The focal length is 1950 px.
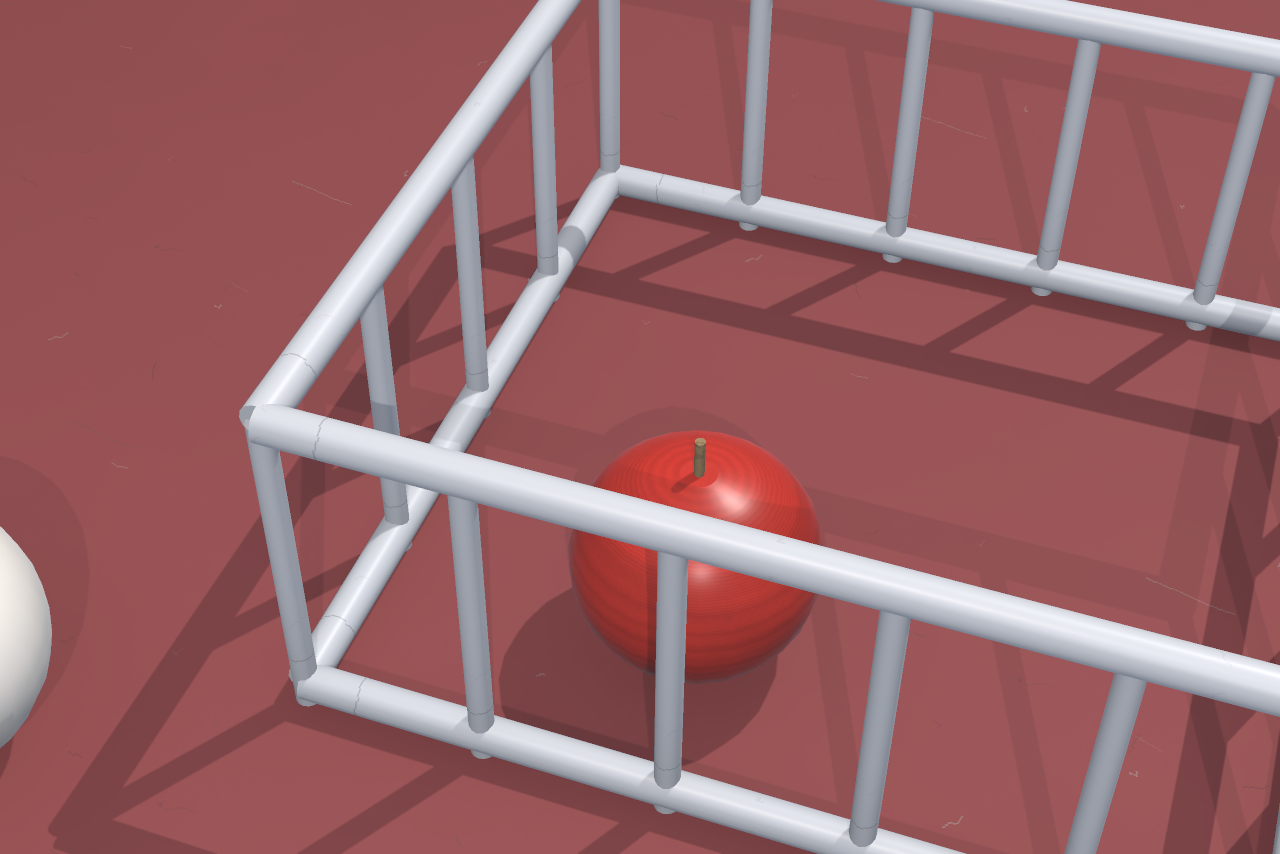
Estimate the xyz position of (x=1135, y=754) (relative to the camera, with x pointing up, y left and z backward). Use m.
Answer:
(-0.077, -0.116, -0.455)

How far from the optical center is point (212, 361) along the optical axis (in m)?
0.551

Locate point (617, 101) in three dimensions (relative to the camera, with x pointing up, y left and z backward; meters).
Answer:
(0.097, 0.007, -0.581)

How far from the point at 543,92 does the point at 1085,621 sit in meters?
0.230

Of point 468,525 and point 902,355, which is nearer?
point 468,525

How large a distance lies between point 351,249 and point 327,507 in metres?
0.107

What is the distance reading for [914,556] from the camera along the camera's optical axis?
0.499 meters

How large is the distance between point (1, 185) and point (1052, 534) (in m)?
0.340

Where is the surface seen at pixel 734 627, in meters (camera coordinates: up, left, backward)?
(-0.045, -0.021, -0.436)

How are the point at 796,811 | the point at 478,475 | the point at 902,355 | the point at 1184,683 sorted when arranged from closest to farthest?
the point at 1184,683
the point at 478,475
the point at 796,811
the point at 902,355

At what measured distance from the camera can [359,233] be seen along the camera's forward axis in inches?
23.33

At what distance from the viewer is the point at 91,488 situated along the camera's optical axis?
0.515m

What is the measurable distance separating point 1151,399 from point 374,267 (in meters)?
0.231

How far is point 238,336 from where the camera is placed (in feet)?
1.832

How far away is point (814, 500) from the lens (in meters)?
0.513

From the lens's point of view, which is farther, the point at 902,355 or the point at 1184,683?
the point at 902,355

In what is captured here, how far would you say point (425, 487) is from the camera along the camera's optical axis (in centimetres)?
39.1

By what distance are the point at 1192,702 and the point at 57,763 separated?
268mm

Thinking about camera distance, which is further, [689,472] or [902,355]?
[902,355]

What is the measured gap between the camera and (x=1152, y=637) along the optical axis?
1.169 feet

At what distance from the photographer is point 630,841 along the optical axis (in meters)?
0.437

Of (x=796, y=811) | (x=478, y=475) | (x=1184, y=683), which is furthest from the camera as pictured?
(x=796, y=811)

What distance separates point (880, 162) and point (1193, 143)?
103 mm
